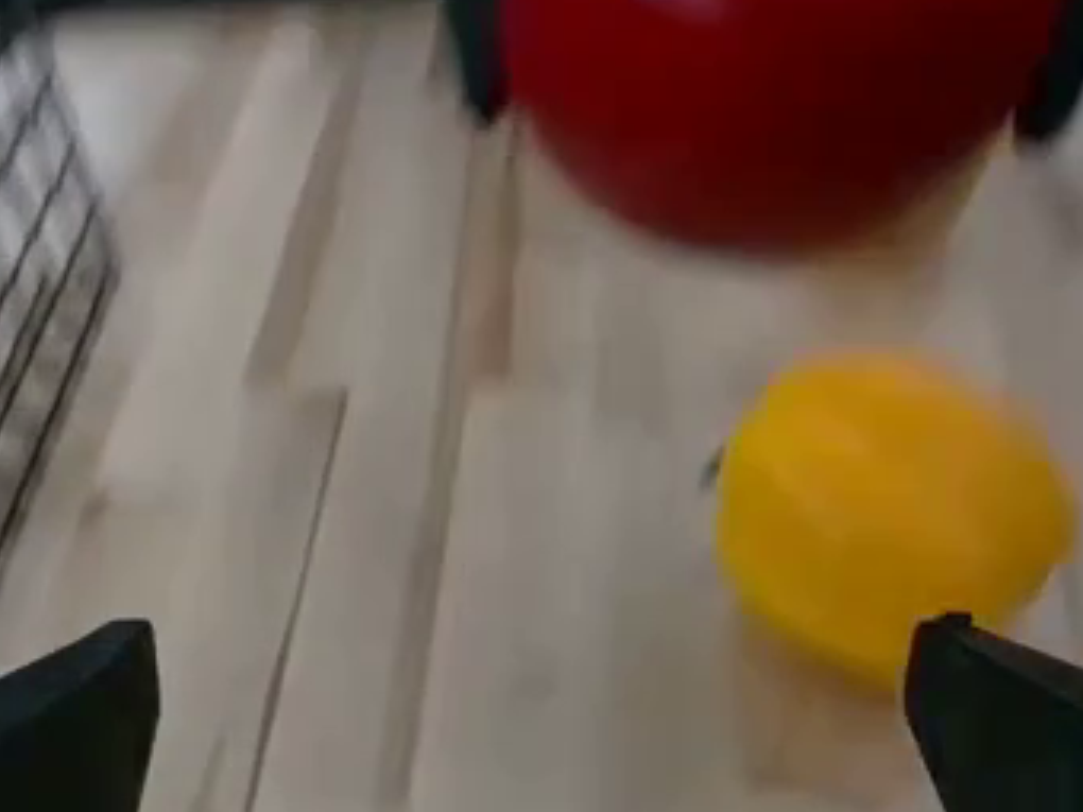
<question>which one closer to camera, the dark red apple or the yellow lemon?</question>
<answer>The dark red apple</answer>
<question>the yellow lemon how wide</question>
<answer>Roughly 7.7 centimeters</answer>
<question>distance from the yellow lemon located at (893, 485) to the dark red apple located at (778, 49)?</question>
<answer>Roughly 15.9 centimeters</answer>
